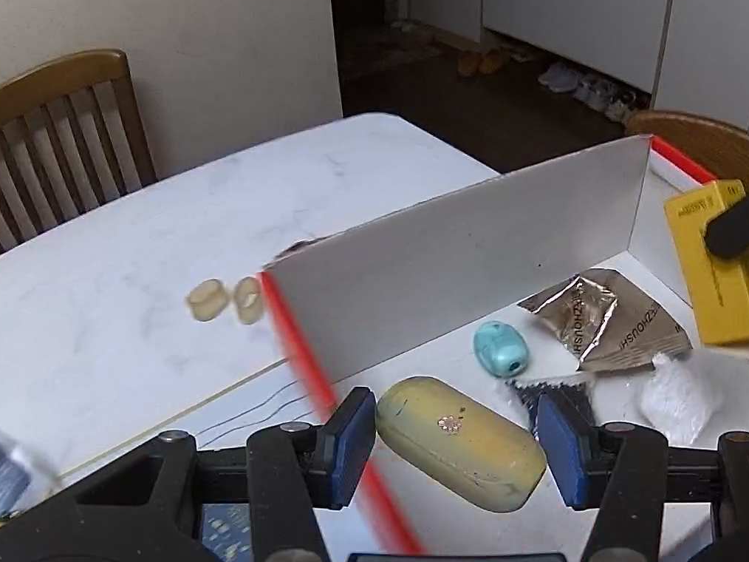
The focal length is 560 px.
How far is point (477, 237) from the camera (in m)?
0.340
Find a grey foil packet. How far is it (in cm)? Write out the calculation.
Position in the image: (600, 313)
Endpoints: (574, 354), (642, 290)
Span in the image = sqrt((642 - 574)^2 + (354 - 290)^2) = 93 px
True span: about 6.1 cm
Depth = focal length * true span / span in the image = 560 * 6.1 / 93 = 36.7 cm
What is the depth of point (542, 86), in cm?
247.8
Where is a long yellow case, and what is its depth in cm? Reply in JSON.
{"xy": [735, 310], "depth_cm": 20.9}
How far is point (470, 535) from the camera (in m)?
0.270
